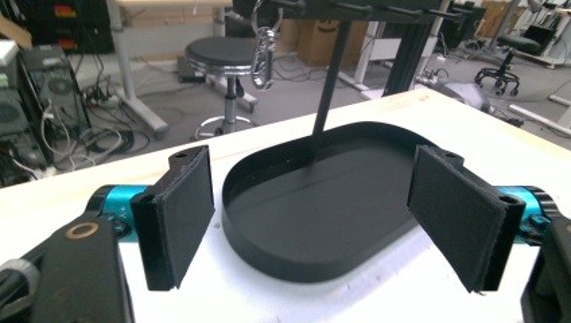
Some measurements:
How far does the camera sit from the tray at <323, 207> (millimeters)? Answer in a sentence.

From the lens, the tray at <323, 207> is about 310 millimeters away.

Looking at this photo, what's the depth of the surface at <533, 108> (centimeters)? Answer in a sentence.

The surface at <533, 108> sits 237.7 centimeters from the camera.

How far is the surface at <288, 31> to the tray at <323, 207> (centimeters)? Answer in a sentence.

The surface at <288, 31> and the tray at <323, 207> sit about 263.0 centimeters from each other.

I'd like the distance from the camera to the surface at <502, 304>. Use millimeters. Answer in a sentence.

From where the picture was taken, the surface at <502, 304> is about 244 millimeters away.

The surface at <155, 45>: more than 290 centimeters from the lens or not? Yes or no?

No

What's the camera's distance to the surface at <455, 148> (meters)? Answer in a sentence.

The surface at <455, 148> sits 0.446 meters from the camera.

